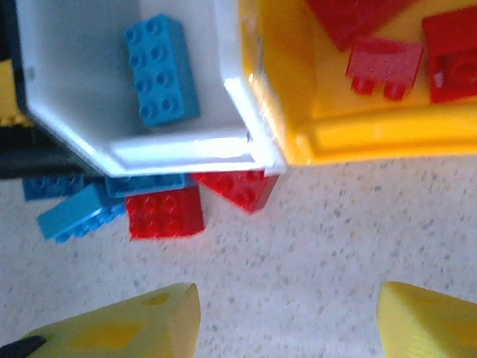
Of the white container located at (79, 4) and the red lego located at (467, 40), which is a longer way from the camera? Answer: The farther one is the white container.
Is the yellow-orange container located at (322, 123) or the blue lego located at (159, 58) the nearer one? Answer: the yellow-orange container
Determine the physical width of the blue lego located at (159, 58). Answer: Somewhere near 0.035 m.
How long do you think the blue lego located at (159, 58) is? Answer: 0.065 m, roughly.
